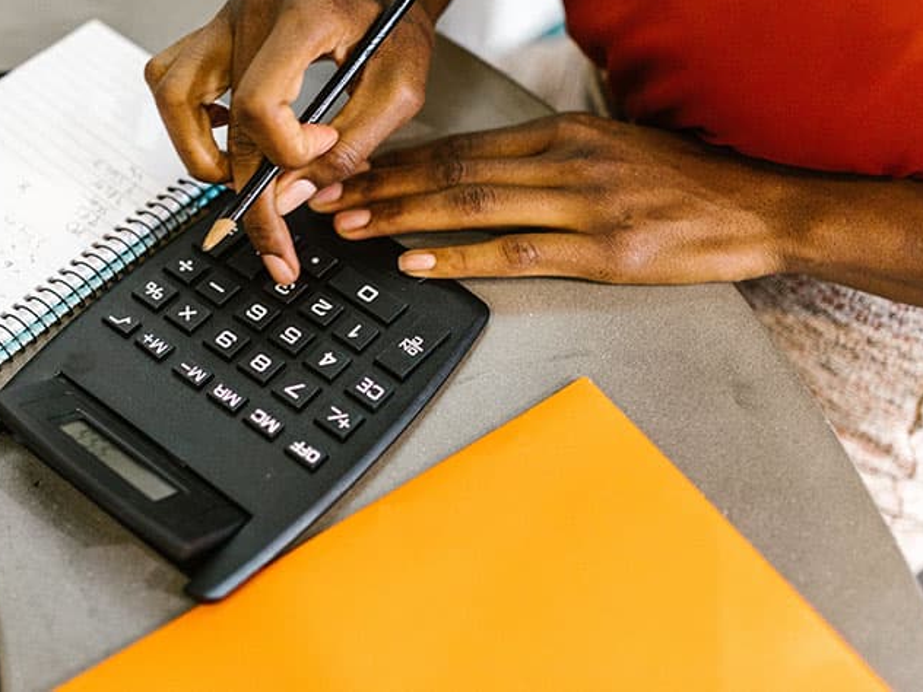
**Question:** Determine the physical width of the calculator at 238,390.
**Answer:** 5.1 inches.

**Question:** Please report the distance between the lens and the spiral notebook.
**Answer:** 25.9 inches.

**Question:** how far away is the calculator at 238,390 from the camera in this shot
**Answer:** 22.9 inches.

